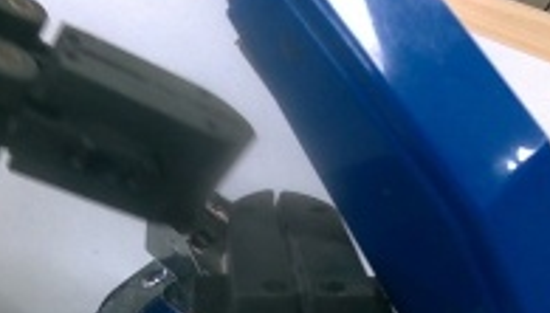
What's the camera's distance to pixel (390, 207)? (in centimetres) 7.2 centimetres
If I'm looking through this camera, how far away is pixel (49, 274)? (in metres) 0.156 metres
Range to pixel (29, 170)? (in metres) 0.101 metres
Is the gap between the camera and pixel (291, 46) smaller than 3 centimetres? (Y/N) N
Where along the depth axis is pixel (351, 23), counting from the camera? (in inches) 2.8 inches
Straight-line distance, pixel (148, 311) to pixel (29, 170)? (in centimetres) 4.6 centimetres
